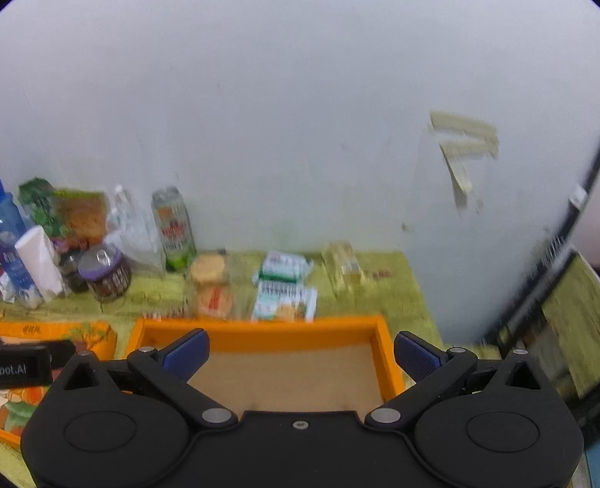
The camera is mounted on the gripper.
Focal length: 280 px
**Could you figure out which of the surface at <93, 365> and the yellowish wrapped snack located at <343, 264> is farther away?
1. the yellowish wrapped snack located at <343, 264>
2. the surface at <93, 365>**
1

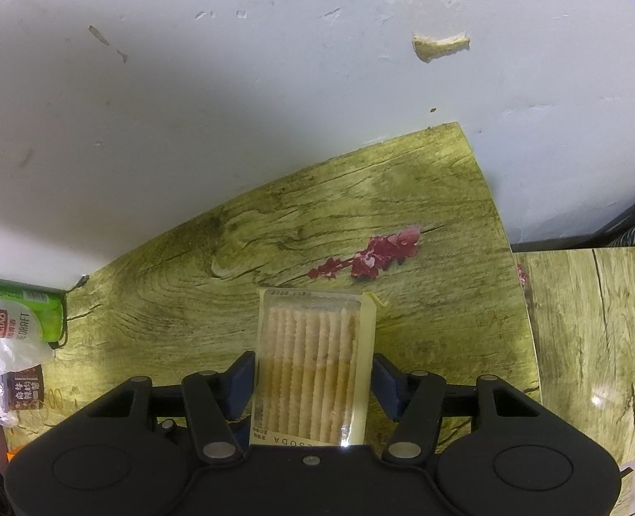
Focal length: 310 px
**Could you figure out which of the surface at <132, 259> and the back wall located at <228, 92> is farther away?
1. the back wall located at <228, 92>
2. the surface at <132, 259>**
2

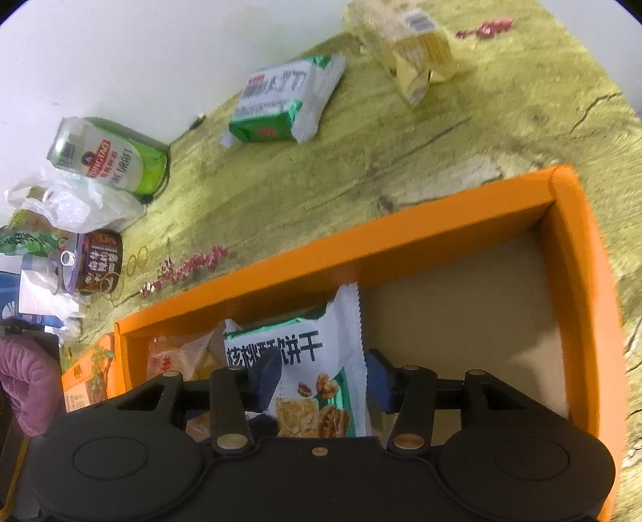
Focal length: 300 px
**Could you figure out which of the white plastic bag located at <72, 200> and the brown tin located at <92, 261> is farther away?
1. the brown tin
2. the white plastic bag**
1

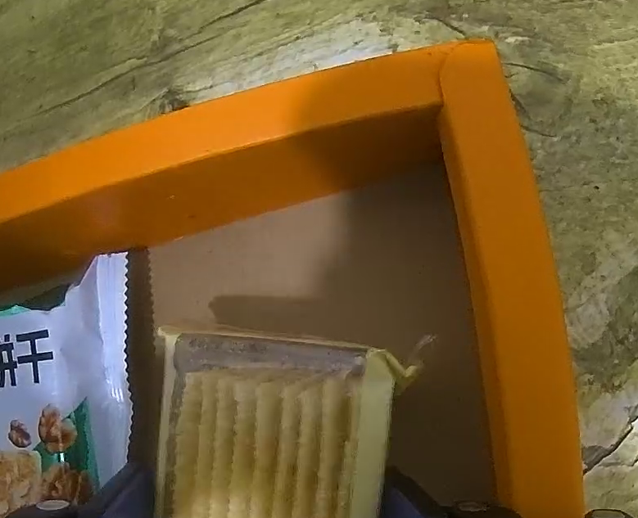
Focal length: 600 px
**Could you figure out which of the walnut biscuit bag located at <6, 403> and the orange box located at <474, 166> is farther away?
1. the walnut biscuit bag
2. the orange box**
1

